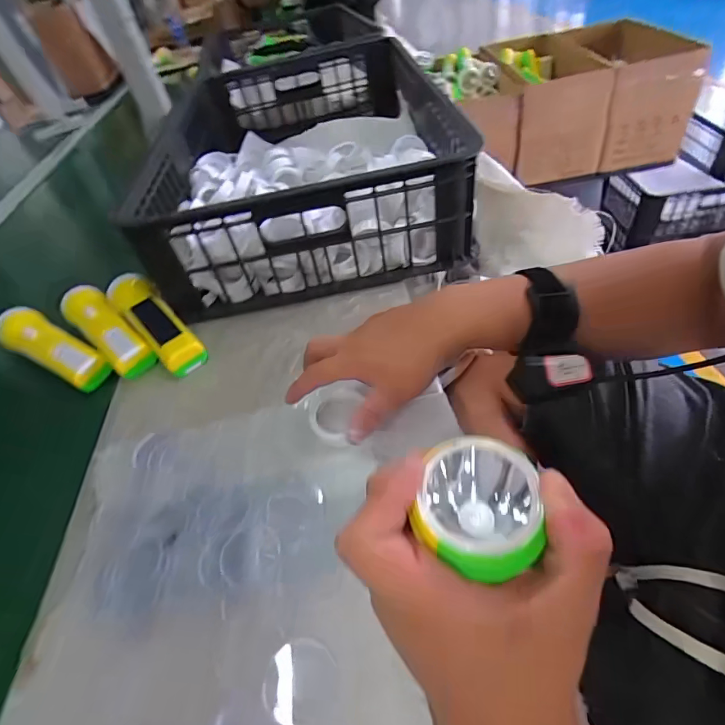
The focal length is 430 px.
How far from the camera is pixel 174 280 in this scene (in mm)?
503

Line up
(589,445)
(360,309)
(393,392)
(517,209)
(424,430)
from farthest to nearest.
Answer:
1. (517,209)
2. (360,309)
3. (589,445)
4. (424,430)
5. (393,392)

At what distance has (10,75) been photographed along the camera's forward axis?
1.135 metres

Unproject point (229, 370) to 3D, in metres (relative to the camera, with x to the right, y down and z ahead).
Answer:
(-0.144, 0.008, 0.463)

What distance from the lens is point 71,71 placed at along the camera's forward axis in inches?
54.51

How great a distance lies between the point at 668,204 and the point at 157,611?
1.451 meters

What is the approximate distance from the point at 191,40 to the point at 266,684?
2159 millimetres

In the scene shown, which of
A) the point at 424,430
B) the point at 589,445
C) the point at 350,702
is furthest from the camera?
the point at 589,445

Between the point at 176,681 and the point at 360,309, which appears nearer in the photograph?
the point at 176,681

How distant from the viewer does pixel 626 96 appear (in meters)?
0.929

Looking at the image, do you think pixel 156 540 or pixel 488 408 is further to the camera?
pixel 488 408

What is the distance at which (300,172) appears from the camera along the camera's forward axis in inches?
26.29

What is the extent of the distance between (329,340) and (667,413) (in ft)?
1.075

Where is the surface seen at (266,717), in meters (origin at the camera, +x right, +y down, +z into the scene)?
(-0.055, 0.203, 0.246)

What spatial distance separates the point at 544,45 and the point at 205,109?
3.046 ft

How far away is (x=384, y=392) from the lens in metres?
0.324

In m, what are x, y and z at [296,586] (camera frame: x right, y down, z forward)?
(-0.046, 0.154, 0.297)

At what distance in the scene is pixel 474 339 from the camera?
320mm

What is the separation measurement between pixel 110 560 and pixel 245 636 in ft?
0.410

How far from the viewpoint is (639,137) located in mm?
998

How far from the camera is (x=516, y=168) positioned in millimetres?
1030

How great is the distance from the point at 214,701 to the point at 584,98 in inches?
45.55

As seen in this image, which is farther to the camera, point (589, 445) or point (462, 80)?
point (462, 80)
